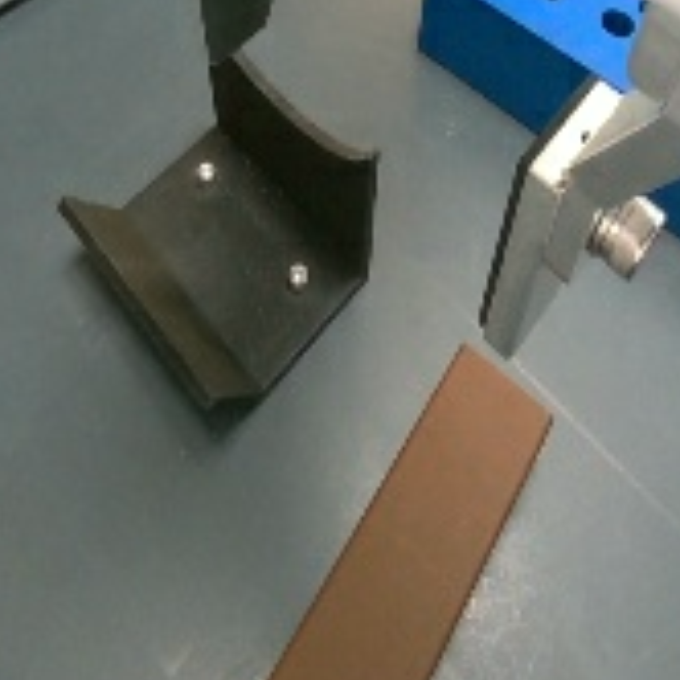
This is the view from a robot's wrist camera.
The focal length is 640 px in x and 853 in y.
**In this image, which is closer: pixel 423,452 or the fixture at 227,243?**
pixel 423,452

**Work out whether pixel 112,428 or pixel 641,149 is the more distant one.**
pixel 112,428

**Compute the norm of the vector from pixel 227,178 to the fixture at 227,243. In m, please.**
~0.035 m

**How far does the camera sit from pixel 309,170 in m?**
~0.321 m

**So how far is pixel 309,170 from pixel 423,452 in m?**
~0.121 m

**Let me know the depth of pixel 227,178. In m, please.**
~0.360 m

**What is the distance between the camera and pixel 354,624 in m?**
~0.250 m

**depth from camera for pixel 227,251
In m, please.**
~0.340 m

